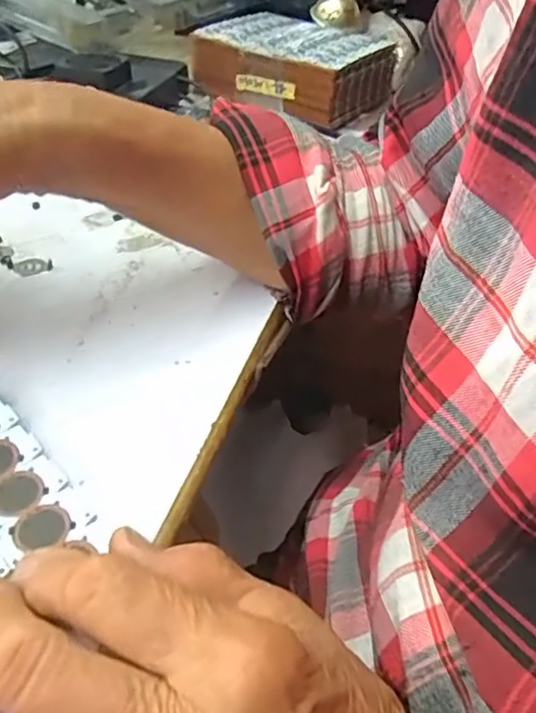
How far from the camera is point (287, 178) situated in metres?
0.277

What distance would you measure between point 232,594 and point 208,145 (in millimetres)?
189

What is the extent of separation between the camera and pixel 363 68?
19.36 inches

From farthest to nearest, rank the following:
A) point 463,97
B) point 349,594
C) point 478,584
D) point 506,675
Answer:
point 349,594
point 463,97
point 478,584
point 506,675

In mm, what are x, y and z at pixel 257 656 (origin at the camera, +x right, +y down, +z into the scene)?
(-2, 74, 146)

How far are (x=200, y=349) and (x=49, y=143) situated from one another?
0.108 m

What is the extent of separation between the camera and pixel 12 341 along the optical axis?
0.963 feet

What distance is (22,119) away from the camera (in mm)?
229

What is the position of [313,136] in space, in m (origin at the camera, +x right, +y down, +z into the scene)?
(0.024, -0.108, 0.286)

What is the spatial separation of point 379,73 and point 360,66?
0.137 ft

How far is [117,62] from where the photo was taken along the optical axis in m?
0.434

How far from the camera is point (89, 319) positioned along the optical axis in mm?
307

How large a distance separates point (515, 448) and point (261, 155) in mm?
174

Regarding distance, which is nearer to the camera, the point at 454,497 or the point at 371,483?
the point at 454,497

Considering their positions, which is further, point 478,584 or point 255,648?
point 478,584

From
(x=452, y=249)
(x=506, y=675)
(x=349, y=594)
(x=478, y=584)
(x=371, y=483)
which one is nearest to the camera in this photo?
(x=506, y=675)

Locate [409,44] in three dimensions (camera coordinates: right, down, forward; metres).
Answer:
(0.185, -0.398, 0.733)

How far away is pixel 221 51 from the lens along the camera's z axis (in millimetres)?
518

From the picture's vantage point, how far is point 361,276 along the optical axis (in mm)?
309

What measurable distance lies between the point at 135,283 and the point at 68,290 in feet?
0.112

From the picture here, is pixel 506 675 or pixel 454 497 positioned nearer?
pixel 506 675

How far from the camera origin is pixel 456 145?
25.7 centimetres
